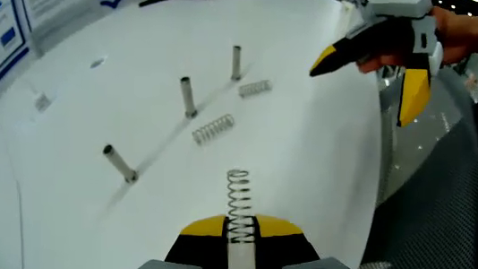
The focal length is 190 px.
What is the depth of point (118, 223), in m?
0.15
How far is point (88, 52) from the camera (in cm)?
41.1
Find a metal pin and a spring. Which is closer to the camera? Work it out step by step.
Metal pin: pixel (130, 176), depth ≈ 17.9 cm
Spring: pixel (224, 123), depth ≈ 24.0 cm
Depths: 17.9 < 24.0
Closer to the camera: metal pin
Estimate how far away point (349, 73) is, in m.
0.35
